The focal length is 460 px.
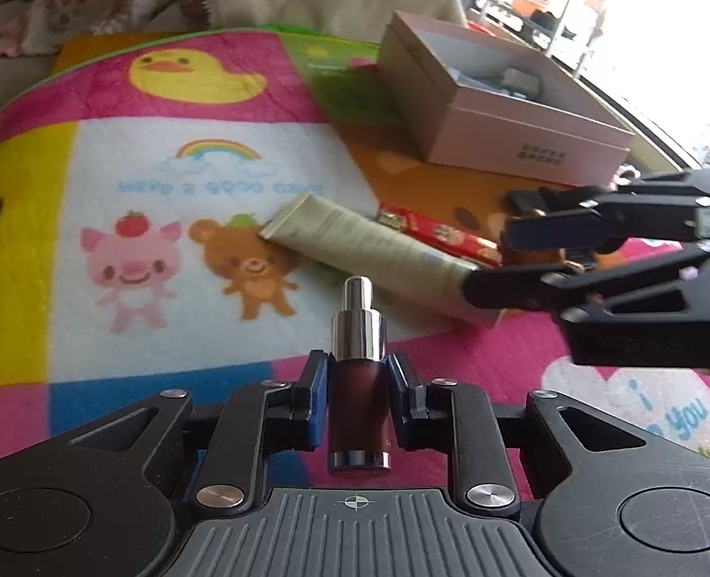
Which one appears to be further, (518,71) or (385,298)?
(518,71)

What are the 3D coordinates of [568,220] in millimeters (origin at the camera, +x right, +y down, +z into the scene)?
(113, -34, 223)

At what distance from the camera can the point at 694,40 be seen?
1622 millimetres

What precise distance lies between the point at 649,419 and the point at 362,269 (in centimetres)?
19.1

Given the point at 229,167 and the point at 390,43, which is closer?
the point at 229,167

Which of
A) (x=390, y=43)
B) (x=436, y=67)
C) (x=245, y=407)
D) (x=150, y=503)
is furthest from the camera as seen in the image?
(x=390, y=43)

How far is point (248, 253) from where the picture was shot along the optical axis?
9.13 inches

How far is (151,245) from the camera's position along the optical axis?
0.217 meters

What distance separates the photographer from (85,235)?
8.19 inches

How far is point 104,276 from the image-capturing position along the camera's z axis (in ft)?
0.645

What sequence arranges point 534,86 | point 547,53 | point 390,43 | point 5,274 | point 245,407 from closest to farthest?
1. point 245,407
2. point 5,274
3. point 390,43
4. point 534,86
5. point 547,53

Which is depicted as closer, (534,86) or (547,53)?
(534,86)

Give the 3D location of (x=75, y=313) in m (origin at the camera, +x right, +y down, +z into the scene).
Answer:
(-0.126, 0.013, 0.180)

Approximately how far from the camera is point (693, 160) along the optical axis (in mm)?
1687

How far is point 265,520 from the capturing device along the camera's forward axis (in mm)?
58

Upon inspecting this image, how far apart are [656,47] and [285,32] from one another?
2.379m

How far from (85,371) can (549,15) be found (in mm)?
2464

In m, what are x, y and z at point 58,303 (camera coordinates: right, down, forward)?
(-0.136, 0.009, 0.180)

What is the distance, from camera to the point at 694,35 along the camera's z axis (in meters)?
1.609

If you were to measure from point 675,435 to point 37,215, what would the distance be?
39.0cm

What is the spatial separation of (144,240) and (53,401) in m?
0.097

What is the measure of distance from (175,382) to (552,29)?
7.835 feet

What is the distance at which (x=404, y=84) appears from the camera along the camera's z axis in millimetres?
383
